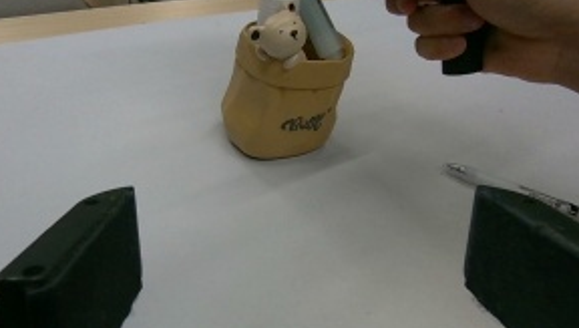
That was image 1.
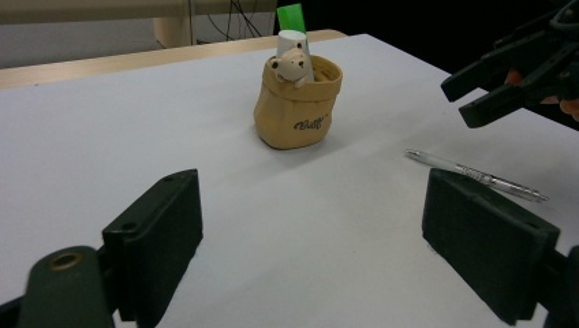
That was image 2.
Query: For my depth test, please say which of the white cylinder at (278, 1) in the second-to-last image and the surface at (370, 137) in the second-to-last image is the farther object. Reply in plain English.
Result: When the white cylinder at (278, 1) in the second-to-last image and the surface at (370, 137) in the second-to-last image are compared by camera distance, the farther is the surface at (370, 137) in the second-to-last image.
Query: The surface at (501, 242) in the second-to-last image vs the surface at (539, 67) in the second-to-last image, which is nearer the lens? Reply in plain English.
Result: Weighing the surface at (501, 242) in the second-to-last image against the surface at (539, 67) in the second-to-last image for camera distance, the nearer is the surface at (501, 242) in the second-to-last image.
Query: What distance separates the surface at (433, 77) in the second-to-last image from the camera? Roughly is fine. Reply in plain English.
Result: Seen from the camera, the surface at (433, 77) in the second-to-last image lies at a depth of 48 centimeters.
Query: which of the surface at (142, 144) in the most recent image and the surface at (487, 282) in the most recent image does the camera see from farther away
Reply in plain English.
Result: Looking at the surface at (142, 144) in the most recent image and the surface at (487, 282) in the most recent image, the one further back is the surface at (142, 144) in the most recent image.
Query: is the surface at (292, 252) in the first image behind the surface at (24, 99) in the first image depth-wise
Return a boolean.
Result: False
